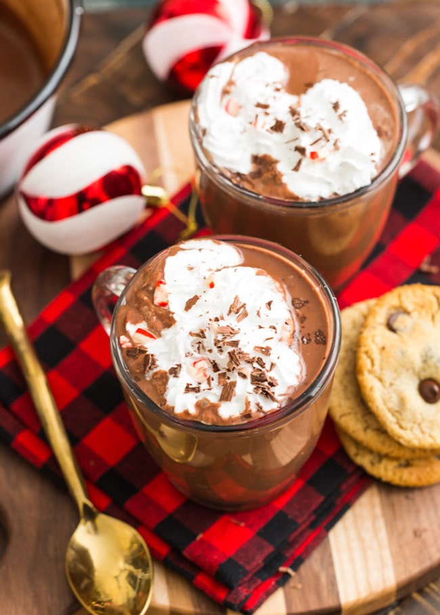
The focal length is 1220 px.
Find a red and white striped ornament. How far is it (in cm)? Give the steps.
Location: (81, 189)
Opposite edges: (36, 238), (124, 141)
Size in the image = sqrt((124 - 36)^2 + (238 - 141)^2) = 131 px
True size ≈ 6.2 cm
Depth = focal length * true size / size in the image = 1220 * 6.2 / 131 = 57.7 cm
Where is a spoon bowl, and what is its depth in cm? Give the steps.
Location: (109, 566)
Opposite edges: (86, 512), (130, 613)
Size in the image = sqrt((130 - 86)^2 + (613 - 512)^2) = 110 px
True size ≈ 4.7 cm
Depth = focal length * true size / size in the image = 1220 * 4.7 / 110 = 52.1 cm
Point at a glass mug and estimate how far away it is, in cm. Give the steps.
Location: (240, 445)
Opposite edges: (165, 252), (265, 502)
Size in the image = sqrt((265 - 165)^2 + (502 - 252)^2) = 269 px
True size ≈ 10.7 cm
Depth = focal length * true size / size in the image = 1220 * 10.7 / 269 = 48.5 cm
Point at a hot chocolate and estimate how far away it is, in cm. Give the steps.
Location: (224, 364)
Opposite edges: (195, 240), (256, 504)
Size in the image = sqrt((256 - 195)^2 + (504 - 240)^2) = 271 px
True size ≈ 10.5 cm
Depth = focal length * true size / size in the image = 1220 * 10.5 / 271 = 47.3 cm
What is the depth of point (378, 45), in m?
0.679
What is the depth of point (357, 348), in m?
0.548
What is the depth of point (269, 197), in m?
0.510
